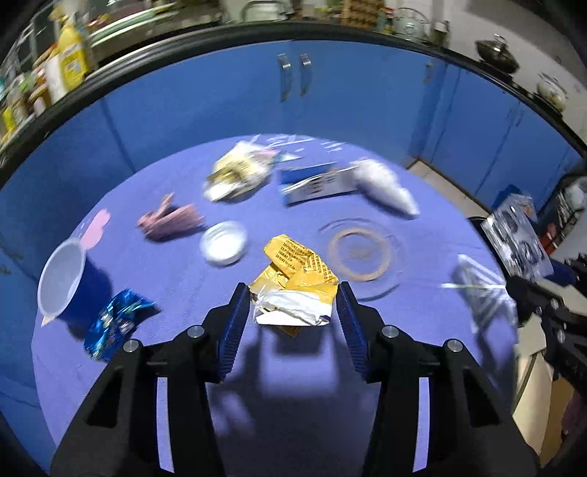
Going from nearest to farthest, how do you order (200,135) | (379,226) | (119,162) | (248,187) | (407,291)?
(407,291)
(379,226)
(248,187)
(119,162)
(200,135)

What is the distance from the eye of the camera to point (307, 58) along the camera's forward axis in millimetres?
380

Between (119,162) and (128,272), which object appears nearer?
(128,272)

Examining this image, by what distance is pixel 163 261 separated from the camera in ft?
0.620

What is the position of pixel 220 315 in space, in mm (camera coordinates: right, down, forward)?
(-30, 33, 86)

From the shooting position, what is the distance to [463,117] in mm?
855

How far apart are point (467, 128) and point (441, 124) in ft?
0.558

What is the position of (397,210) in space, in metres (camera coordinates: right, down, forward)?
(0.114, -0.028, 0.227)

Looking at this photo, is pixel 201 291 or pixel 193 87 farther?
pixel 193 87

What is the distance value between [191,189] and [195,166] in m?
0.050

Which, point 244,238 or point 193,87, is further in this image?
point 193,87

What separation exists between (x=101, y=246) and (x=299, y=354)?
0.251m

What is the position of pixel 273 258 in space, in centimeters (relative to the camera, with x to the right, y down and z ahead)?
(-1.1, 1.3, 12.8)

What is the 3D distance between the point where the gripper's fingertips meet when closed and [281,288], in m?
0.015

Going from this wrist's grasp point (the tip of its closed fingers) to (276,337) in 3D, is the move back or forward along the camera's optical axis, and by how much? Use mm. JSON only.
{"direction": "forward", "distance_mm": 21}

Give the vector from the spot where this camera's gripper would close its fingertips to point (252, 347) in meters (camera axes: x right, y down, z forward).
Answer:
(-0.029, 0.045, 0.016)

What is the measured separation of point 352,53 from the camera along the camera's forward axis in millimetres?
434

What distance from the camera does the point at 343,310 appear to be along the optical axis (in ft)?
0.323

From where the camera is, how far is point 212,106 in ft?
1.126

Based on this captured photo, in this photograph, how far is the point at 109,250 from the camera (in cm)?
19.5

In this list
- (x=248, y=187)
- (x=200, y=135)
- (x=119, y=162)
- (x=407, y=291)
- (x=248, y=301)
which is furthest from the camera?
(x=200, y=135)

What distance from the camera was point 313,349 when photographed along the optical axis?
0.145m

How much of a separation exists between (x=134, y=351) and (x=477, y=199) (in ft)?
5.152

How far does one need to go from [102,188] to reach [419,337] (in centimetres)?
49.1

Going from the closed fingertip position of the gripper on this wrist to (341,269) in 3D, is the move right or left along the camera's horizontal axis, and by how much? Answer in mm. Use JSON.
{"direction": "right", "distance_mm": 41}

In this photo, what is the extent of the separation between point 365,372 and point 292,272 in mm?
70

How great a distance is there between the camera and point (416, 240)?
7.95 inches
